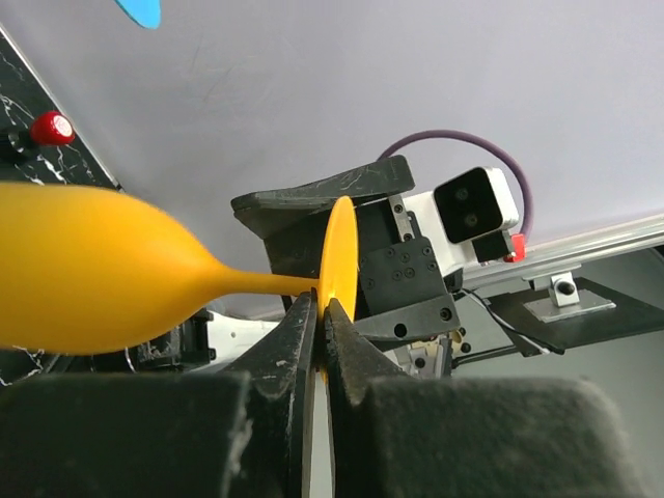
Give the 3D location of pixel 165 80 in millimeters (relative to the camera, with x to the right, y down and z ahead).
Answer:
(-221, -238, 561)

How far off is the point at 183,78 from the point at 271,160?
0.168 m

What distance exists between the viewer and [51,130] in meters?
0.433

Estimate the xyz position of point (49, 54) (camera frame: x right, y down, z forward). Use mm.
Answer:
(-370, -265, 539)

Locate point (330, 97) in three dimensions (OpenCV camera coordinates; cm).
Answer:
(0.9, -21.8, 57.1)

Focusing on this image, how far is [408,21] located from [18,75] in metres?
0.492

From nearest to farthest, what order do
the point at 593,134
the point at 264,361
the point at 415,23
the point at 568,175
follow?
the point at 264,361 → the point at 415,23 → the point at 593,134 → the point at 568,175

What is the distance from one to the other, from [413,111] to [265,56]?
0.220 m

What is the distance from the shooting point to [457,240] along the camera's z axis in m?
0.270

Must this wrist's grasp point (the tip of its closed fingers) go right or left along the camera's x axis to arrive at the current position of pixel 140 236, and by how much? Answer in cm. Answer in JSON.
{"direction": "left", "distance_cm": 6.7}

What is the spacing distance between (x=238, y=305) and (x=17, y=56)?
0.525m

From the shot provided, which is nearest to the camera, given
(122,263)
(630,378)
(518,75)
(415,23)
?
(122,263)

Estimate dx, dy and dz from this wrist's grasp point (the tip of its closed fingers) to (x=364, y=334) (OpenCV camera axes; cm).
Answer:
(2.2, 2.3, 5.7)

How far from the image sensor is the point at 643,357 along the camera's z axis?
2.069 meters

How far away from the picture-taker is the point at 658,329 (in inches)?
23.36

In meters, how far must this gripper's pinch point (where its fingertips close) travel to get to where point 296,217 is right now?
0.086

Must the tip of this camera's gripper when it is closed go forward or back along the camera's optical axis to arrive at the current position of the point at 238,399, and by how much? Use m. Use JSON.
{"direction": "back", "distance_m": 0.114}

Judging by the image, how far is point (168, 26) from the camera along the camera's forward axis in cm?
51.9

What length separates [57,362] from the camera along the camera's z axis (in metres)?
0.439

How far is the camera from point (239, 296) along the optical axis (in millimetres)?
819

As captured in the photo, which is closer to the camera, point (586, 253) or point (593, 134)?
point (593, 134)

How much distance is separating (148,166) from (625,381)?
7.870 feet

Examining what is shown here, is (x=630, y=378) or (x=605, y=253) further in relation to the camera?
(x=630, y=378)

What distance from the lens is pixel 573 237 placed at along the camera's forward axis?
71.2 cm

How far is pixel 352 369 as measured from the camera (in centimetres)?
7.9

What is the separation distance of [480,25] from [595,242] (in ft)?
1.386

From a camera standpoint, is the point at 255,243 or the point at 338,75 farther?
the point at 255,243
